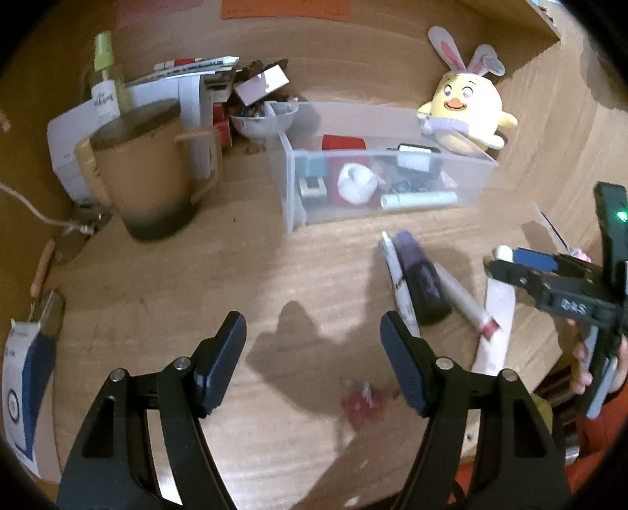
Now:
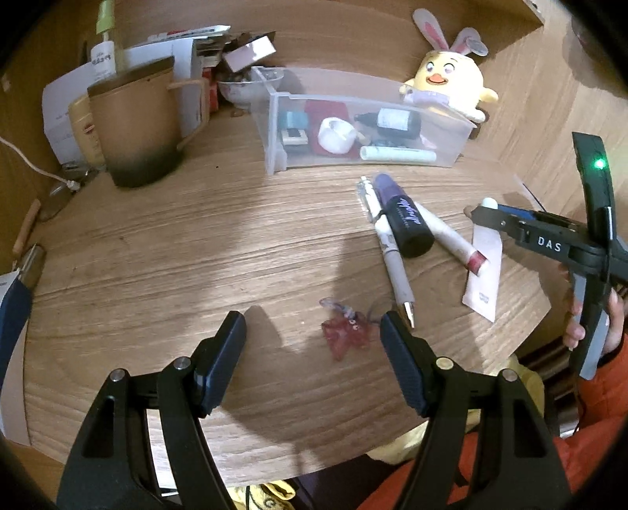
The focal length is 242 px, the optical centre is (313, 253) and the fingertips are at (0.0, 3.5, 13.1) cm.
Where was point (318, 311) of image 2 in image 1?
[338, 388]
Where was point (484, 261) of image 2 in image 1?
[496, 329]
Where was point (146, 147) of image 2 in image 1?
[157, 203]
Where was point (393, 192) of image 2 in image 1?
[414, 255]
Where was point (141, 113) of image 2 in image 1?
[148, 170]
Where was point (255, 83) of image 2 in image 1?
[269, 119]
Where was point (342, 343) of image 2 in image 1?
[359, 415]
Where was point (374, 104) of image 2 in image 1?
[393, 139]
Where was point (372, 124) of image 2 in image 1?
[392, 163]
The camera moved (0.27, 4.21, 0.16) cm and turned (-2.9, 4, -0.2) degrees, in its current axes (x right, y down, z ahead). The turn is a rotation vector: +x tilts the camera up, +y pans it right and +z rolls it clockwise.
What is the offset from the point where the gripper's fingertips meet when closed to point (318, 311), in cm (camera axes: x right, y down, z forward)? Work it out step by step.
Match in image 1: (338, 388)
Lens distortion: too large to triangulate
Estimated depth ~ 13.6 cm
Right of the camera = (x - centre x) * depth / focal length = (318 - 313) * 13.6 / 242 = 0.3 cm
Down from the camera = (y - centre y) * depth / focal length = (311 - 253) * 13.6 / 242 = 3.3 cm
Offset = (right, down, depth) - fingertips = (0.3, 3.3, 13.6) - (0.0, 3.5, 13.1) = (0.3, -0.2, 0.5) cm
If I closed now, would that point be between the fingertips? maybe
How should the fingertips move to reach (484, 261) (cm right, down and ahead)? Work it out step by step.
Match in image 1: (496, 329)
Lens distortion: too large to triangulate
Estimated depth ~ 14.5 cm
Right of the camera ~ 12.5 cm
Down from the camera ~ 0.6 cm
Offset = (right, down, depth) - fingertips = (12.5, 0.6, 14.5) - (0.0, 3.5, 13.1) = (12.5, -2.9, 1.4) cm
If I closed now, would that point be between the fingertips? no
